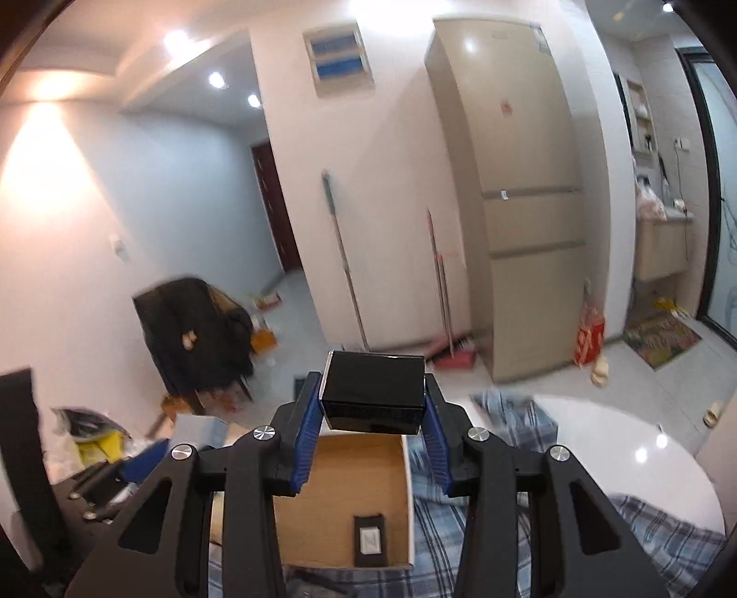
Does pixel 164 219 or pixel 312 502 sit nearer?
pixel 312 502

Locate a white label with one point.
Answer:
(369, 541)

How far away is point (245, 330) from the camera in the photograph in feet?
4.45

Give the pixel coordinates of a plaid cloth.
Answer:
[654, 534]

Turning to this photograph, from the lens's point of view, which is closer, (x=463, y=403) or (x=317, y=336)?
(x=463, y=403)

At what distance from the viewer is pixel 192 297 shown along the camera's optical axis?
1241 millimetres

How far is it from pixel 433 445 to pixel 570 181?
4.244 ft

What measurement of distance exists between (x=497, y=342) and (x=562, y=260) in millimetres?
497

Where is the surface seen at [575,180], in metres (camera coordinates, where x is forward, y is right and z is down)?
(0.876, 0.885, -0.541)

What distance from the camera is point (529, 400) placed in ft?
1.11

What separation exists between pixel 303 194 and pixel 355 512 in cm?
151.1

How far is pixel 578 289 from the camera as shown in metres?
1.09

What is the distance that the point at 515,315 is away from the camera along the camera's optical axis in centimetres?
116.7

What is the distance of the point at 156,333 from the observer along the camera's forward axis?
3.835 feet

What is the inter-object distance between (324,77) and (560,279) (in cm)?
160.1

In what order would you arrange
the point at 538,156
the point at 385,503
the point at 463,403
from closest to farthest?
the point at 385,503 → the point at 463,403 → the point at 538,156

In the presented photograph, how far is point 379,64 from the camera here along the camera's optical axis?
112.1 centimetres

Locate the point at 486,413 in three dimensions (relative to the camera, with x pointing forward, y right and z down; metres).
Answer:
(0.371, 0.175, 0.156)

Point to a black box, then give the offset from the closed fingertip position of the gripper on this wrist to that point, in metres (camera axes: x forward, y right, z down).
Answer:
[373,396], offset (-0.024, 0.001, -0.002)

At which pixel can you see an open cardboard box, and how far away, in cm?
[332,488], 30.6 cm

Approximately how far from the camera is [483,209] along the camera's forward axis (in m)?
1.00
